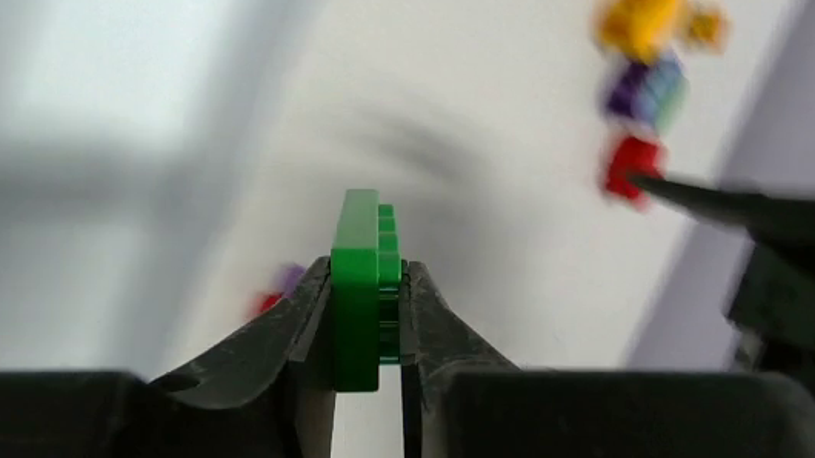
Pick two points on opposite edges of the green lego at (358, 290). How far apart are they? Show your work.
Actual size: about 1.3 cm
Edges: (331, 290), (397, 290)
Size in the image = 397 - 331 = 66 px
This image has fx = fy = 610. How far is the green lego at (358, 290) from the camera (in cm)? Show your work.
Depth = focal length * actual size / size in the image = 610 * 1.3 / 66 = 12.0 cm
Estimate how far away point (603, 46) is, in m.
0.437
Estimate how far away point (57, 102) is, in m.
0.212
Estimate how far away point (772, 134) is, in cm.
75.4
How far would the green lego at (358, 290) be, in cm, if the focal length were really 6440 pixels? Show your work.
Depth = focal length * actual size / size in the image = 6440 * 1.3 / 66 = 126.8 cm
